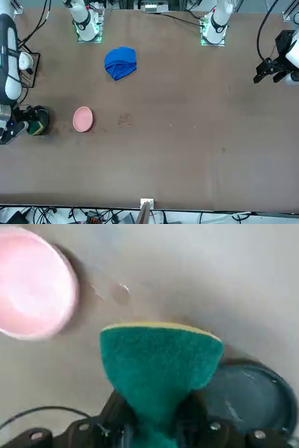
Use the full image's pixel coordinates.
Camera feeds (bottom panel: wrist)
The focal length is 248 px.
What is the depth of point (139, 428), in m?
0.123
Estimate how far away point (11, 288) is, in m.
0.339
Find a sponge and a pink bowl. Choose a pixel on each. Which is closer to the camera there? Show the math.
Sponge: at (158, 367), depth ~ 12.1 cm
Pink bowl: at (21, 283), depth ~ 34.0 cm
Comparison: 12.1 < 34.0
Answer: sponge
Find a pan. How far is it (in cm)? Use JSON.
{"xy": [250, 397], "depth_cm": 36.5}
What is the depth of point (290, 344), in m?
0.342
